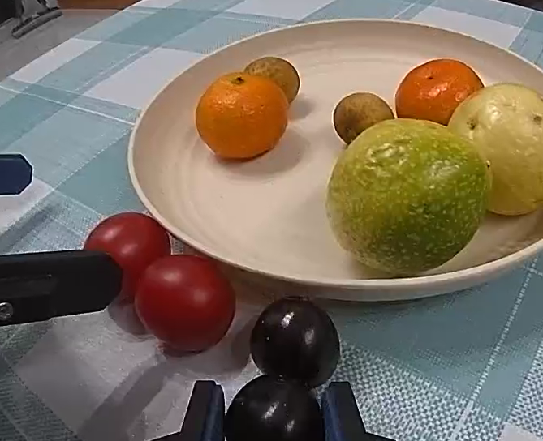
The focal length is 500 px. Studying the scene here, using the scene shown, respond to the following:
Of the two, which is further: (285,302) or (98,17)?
(98,17)

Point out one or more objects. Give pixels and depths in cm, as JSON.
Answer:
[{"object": "cream plate", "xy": [247, 221], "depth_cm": 19.3}]

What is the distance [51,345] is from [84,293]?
0.050 meters

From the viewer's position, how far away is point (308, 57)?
27.5cm

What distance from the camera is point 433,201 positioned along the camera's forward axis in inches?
5.16

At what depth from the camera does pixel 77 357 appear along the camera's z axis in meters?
0.161

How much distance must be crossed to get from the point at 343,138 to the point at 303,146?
22mm

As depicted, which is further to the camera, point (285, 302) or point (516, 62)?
point (516, 62)

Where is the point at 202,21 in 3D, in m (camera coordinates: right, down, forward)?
(-0.056, -0.165, 0.385)

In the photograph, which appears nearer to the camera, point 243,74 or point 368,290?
point 368,290

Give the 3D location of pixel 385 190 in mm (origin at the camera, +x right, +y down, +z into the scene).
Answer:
(31, -9, 134)

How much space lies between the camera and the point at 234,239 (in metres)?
0.187

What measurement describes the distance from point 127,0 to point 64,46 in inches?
66.36

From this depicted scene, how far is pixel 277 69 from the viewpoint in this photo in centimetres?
23.3

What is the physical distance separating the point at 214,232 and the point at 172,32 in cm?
25.2

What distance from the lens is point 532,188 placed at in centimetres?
15.0

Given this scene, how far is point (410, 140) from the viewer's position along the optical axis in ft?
0.445

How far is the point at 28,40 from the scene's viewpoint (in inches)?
76.69
